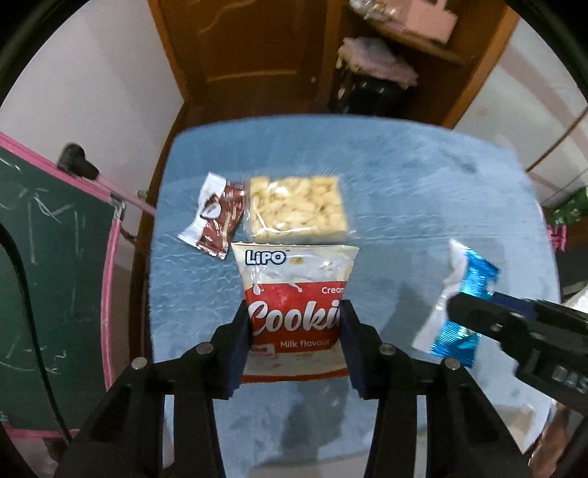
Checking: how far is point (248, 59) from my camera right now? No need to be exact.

90 cm

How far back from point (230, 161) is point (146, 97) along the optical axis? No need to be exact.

49 cm

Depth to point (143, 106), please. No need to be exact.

72 cm

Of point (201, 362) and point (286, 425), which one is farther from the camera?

point (286, 425)

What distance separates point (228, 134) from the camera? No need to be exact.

25 cm

